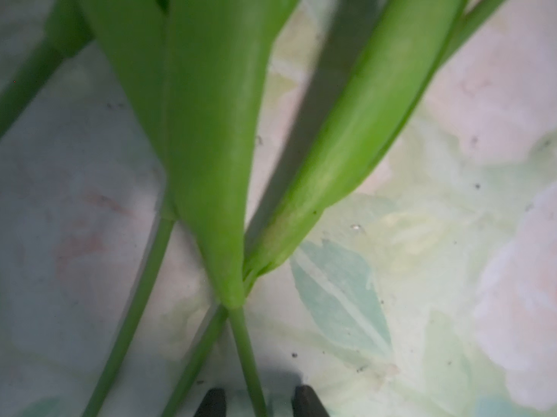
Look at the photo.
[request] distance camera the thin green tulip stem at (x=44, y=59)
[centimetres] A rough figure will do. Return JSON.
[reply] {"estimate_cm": 7}
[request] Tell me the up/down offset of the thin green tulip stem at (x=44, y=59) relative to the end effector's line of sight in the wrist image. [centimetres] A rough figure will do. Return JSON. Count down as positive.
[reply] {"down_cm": -10}
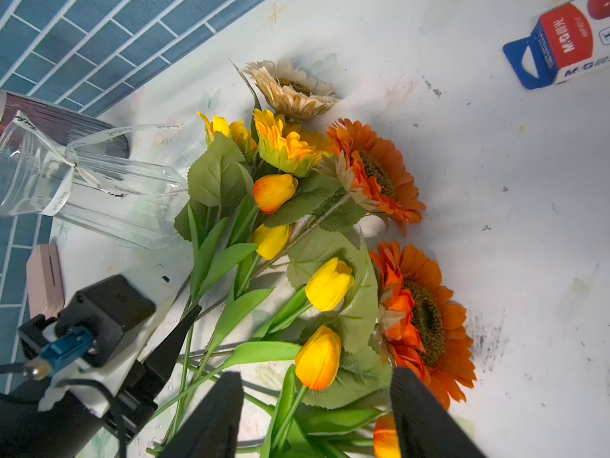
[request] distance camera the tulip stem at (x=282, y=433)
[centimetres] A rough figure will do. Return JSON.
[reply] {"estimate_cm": 24}
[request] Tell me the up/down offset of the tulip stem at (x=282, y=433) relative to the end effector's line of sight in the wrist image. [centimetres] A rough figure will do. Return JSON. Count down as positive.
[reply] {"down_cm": 17}
